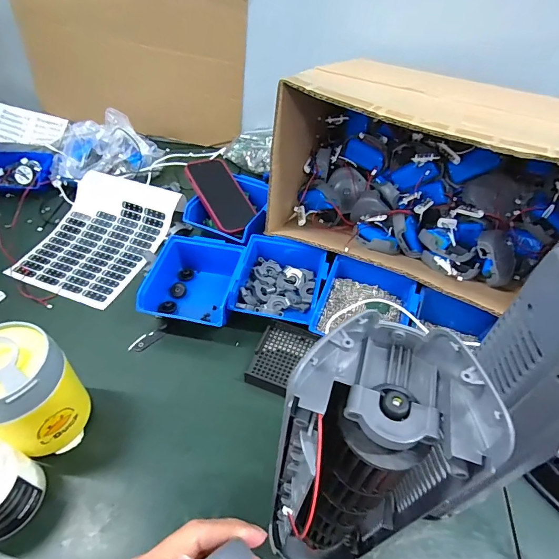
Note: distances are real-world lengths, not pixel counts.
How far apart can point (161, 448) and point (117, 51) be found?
0.748 meters

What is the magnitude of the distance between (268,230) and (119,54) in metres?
0.521

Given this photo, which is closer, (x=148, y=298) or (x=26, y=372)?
(x=26, y=372)

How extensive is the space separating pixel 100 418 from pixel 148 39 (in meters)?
0.709

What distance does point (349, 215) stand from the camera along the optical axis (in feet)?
2.076

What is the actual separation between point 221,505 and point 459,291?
0.382 m

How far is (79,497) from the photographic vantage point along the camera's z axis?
39.1 centimetres

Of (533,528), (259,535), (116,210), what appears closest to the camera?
(259,535)

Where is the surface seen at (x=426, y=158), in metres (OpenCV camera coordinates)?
(0.214, -0.177, 0.557)

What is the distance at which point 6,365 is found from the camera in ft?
1.137

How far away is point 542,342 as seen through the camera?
0.209 m

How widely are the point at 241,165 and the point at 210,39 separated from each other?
243 millimetres

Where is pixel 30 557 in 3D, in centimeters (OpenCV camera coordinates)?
(-23.6, 26.3, 36.2)

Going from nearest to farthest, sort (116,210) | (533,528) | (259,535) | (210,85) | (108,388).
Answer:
(259,535) < (533,528) < (108,388) < (116,210) < (210,85)

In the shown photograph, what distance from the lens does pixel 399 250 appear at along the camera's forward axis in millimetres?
588

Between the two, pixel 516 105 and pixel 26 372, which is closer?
pixel 26 372

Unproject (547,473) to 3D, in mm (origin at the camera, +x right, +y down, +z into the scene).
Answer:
(284, 206, 405)

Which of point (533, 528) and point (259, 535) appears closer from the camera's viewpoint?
point (259, 535)

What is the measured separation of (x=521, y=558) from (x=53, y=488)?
473mm

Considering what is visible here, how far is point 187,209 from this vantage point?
24.82 inches

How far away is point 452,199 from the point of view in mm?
603

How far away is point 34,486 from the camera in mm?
370

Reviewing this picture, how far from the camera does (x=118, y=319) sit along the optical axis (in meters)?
0.536
